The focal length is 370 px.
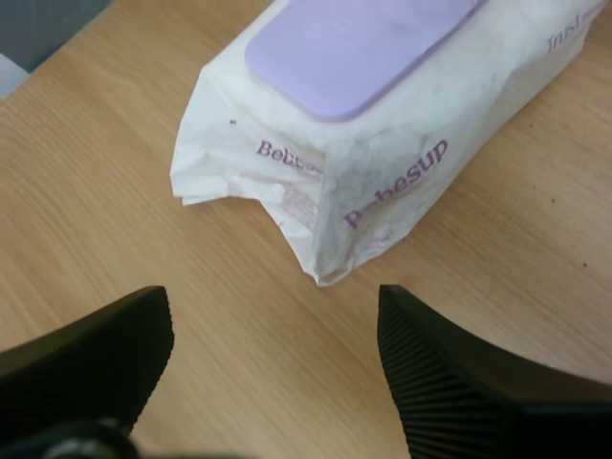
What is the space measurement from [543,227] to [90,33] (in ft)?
1.13

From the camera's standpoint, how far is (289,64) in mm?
145

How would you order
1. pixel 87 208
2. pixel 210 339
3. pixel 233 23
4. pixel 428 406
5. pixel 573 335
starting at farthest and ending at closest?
1. pixel 233 23
2. pixel 87 208
3. pixel 210 339
4. pixel 573 335
5. pixel 428 406

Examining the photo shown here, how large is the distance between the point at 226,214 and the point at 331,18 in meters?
0.12

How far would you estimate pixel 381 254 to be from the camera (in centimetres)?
19.4

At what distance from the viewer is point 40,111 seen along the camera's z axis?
0.893 feet

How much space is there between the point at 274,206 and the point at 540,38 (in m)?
0.14

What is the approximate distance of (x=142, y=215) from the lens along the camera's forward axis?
228mm

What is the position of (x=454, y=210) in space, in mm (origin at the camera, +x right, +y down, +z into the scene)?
(74, -9, 194)

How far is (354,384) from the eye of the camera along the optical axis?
0.18m

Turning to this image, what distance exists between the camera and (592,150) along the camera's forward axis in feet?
0.63

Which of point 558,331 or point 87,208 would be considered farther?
point 87,208

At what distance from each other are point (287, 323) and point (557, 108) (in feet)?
0.61

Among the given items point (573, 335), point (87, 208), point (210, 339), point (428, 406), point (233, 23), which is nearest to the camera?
point (428, 406)

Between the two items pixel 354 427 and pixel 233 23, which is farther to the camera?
pixel 233 23

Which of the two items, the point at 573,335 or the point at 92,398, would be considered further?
the point at 573,335

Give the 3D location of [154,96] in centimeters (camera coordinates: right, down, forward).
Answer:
(-11.0, -9.2, 25.7)

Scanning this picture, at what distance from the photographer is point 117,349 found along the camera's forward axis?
0.09m

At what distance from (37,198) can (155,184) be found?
8.6 centimetres

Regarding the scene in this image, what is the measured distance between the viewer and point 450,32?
0.449 feet

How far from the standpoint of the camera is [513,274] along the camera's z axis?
0.587ft

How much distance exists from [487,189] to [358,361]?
11.1 cm

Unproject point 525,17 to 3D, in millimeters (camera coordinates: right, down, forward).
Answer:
(82, -81, 142)
